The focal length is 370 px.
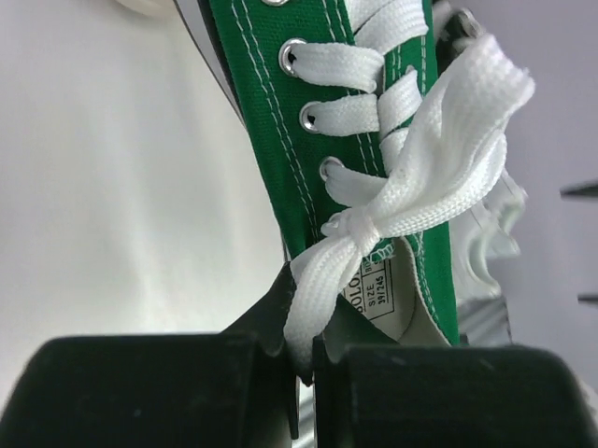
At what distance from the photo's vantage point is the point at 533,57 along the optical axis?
693mm

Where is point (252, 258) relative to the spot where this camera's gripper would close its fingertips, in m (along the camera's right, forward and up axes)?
(-0.051, 0.212, -0.014)

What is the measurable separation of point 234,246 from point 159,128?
0.407 ft

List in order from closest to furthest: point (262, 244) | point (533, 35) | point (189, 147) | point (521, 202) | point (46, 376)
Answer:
point (46, 376)
point (189, 147)
point (262, 244)
point (521, 202)
point (533, 35)

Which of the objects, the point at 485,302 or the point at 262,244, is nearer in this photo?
the point at 262,244

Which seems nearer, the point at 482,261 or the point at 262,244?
the point at 262,244

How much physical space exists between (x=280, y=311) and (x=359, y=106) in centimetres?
6.7

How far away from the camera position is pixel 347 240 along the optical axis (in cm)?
9.5

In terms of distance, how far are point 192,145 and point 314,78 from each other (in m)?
0.243

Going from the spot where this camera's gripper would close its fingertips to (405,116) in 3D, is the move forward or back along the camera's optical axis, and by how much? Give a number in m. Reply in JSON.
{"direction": "back", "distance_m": 0.037}

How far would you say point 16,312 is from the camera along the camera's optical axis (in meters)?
0.234

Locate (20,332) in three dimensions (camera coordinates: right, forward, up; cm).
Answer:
(-18.4, 23.5, -7.0)

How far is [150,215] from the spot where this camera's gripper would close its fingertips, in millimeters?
197

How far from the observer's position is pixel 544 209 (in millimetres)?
713

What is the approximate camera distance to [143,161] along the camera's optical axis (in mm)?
298

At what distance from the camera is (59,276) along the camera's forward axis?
9.90 inches

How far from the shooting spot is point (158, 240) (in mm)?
301

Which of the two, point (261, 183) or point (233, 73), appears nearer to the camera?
point (233, 73)

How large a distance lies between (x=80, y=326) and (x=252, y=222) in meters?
0.169

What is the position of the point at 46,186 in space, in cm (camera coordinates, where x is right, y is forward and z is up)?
(-17.9, 25.1, 2.7)

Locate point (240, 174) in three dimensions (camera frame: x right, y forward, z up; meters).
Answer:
(-0.062, 0.360, 0.050)

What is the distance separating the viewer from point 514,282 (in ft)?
2.528

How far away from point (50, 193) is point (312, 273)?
242 millimetres

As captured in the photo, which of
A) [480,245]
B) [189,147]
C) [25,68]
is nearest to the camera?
[25,68]

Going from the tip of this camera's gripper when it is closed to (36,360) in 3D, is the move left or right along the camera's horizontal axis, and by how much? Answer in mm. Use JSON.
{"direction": "left", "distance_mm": 26}

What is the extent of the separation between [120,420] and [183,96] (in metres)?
0.337

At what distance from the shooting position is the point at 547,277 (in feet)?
2.376
